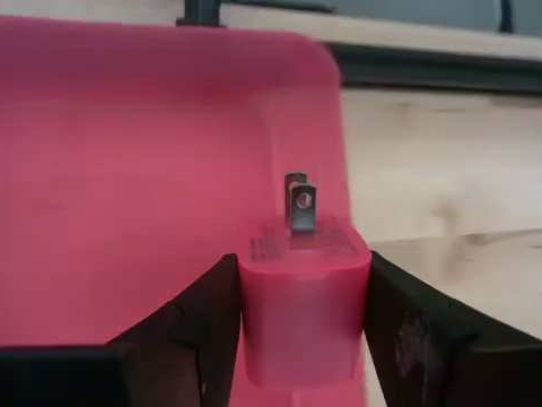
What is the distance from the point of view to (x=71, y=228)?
0.171m

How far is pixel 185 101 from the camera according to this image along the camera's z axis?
191 millimetres

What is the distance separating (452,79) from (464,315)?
0.211 m

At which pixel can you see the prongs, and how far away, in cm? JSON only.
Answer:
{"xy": [298, 204], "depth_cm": 10.1}

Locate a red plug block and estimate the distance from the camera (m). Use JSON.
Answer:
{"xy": [303, 287], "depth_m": 0.085}

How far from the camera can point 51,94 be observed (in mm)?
169

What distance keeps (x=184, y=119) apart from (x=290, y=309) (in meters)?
0.135

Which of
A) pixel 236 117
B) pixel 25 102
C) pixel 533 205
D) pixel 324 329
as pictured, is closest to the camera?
pixel 324 329

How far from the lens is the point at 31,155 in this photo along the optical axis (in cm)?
16.7

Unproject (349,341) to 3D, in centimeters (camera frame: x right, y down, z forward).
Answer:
(2.0, 3.5, 9.2)

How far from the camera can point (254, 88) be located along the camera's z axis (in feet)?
0.659

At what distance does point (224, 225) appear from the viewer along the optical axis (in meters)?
0.195

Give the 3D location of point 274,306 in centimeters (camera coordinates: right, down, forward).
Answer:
(0.1, 2.4, 8.6)

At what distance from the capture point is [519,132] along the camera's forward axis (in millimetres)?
257

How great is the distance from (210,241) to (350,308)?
0.116 meters

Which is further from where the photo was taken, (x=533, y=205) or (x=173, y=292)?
(x=533, y=205)

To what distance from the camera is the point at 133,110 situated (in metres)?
0.182

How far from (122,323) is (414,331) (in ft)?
0.499

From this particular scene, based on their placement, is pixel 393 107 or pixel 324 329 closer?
pixel 324 329
